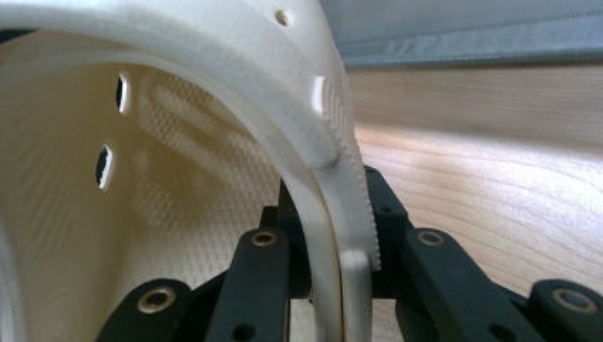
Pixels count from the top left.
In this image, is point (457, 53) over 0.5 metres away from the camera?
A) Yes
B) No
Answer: B
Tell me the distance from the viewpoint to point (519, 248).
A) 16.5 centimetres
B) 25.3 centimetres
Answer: A
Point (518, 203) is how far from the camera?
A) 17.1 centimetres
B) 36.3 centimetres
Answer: A
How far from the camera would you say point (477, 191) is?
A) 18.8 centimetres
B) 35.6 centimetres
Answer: A
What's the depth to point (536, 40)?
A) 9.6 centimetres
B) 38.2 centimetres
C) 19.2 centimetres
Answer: C
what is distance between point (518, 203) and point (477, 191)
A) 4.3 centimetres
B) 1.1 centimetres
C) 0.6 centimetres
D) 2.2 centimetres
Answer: D
